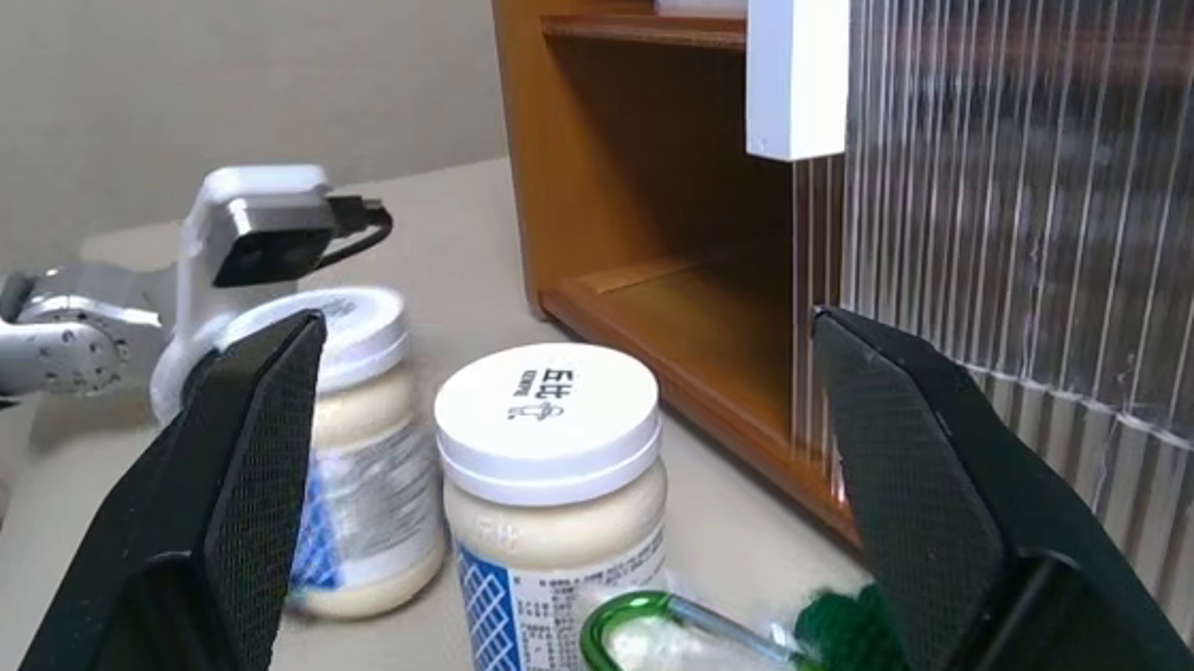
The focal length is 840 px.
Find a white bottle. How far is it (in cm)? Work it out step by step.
Location: (546, 429)
Edge pixels: (452, 536), (664, 512)
Apparent span = √((664 - 452)² + (536 - 512)²) = 213 px
Real span ≈ 5.2 cm
Distance from the camera = focal length · real span / apparent span = 840 · 5.2 / 213 = 20.5 cm
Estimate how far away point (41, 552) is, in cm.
31.8
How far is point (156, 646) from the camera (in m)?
0.069
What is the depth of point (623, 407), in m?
0.200
